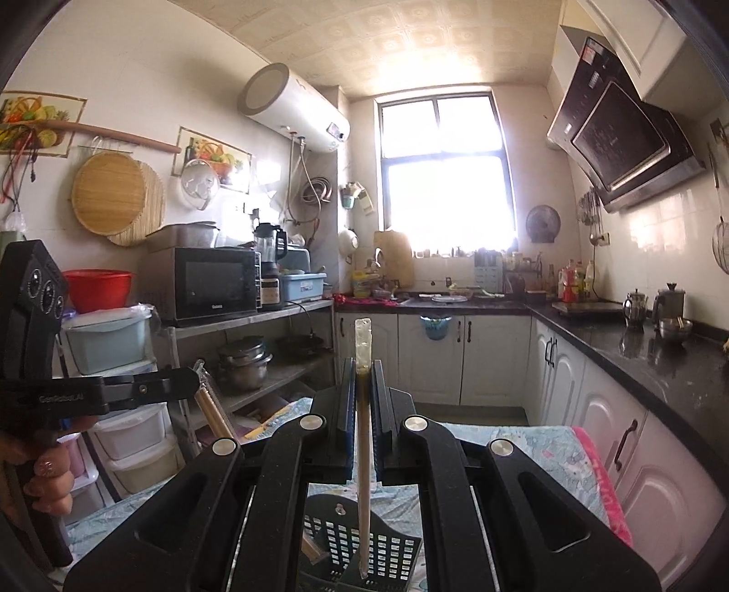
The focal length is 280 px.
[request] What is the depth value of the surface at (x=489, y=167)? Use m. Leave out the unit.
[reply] 1.99
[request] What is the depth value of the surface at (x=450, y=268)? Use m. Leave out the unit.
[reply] 2.10
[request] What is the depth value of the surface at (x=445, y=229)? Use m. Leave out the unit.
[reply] 2.17
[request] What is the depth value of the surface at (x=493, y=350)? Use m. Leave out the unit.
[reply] 1.51
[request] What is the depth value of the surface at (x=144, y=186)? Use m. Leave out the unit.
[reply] 0.88
